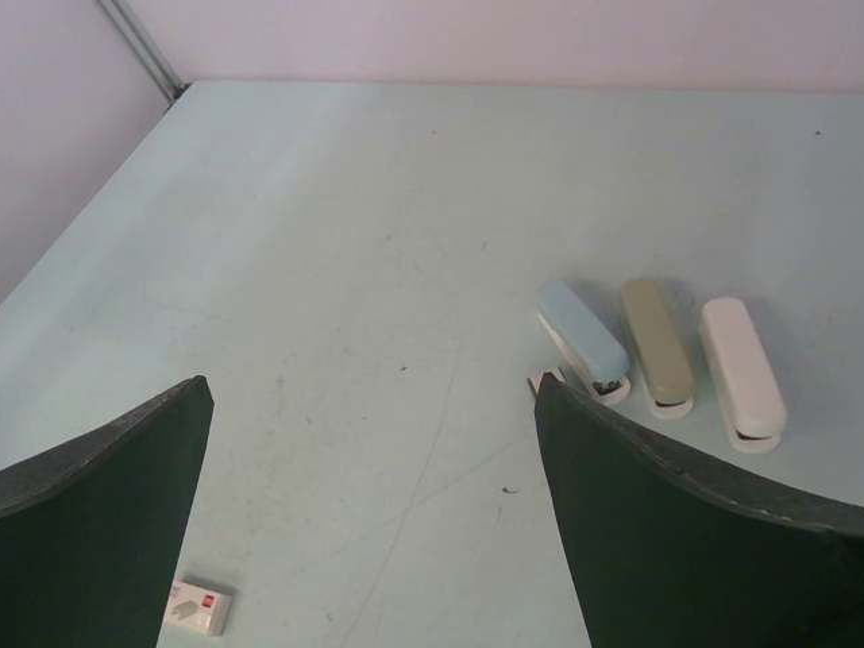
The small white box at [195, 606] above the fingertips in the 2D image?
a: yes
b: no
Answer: b
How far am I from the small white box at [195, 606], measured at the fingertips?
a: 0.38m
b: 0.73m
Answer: a
